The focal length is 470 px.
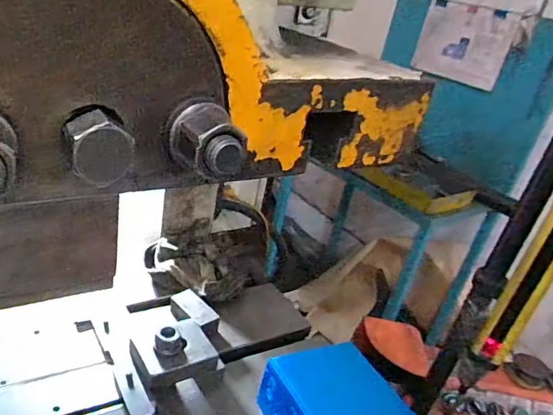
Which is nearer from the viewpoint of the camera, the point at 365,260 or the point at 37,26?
the point at 37,26

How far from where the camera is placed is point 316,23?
34.73 inches

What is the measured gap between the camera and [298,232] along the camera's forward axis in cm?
265.3

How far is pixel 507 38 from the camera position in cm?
149.0

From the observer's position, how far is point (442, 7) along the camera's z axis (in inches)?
64.59

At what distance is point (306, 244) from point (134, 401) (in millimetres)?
2155

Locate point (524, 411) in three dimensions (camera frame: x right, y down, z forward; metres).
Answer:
(0.425, 0.359, 0.894)

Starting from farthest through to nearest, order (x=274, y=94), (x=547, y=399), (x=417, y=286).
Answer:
(x=417, y=286)
(x=547, y=399)
(x=274, y=94)

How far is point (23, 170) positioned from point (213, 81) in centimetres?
10.6

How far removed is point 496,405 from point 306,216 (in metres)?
1.745

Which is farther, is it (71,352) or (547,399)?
(547,399)

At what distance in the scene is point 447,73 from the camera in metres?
1.688

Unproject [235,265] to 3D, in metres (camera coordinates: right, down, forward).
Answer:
(-0.080, 0.109, 0.876)

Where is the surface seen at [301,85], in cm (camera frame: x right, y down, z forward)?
(1.2, -7.0, 28.7)

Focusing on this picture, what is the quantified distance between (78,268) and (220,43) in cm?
32.1

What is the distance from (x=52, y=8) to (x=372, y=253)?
6.798 ft

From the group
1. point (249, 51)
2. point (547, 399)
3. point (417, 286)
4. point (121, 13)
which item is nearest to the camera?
point (121, 13)

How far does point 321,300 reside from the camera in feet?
7.212

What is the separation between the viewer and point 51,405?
1.634 feet

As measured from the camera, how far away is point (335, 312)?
2.052 meters

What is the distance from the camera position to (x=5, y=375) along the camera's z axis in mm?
513

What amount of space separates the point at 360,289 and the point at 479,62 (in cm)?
95.0

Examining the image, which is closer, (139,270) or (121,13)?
(121,13)
